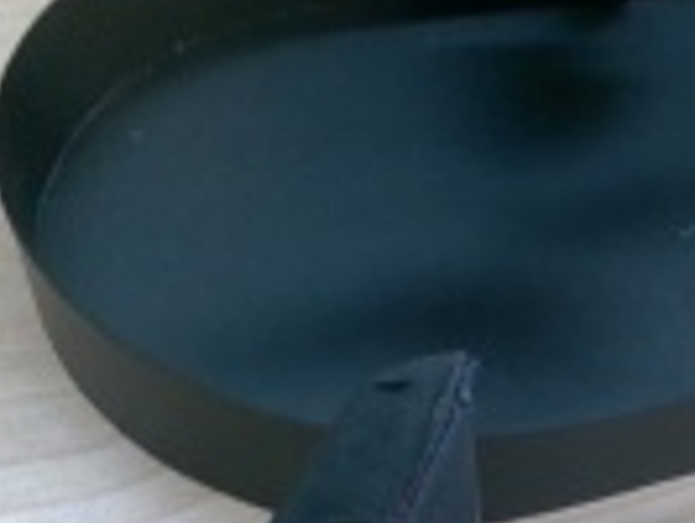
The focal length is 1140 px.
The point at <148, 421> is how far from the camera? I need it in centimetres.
20.0 centimetres

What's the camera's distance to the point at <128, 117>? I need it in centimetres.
26.5 centimetres

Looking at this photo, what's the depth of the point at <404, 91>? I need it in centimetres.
27.5 centimetres

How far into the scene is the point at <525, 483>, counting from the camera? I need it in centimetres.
18.7 centimetres

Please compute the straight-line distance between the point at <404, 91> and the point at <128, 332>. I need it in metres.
0.090 metres

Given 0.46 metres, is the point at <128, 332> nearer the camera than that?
yes

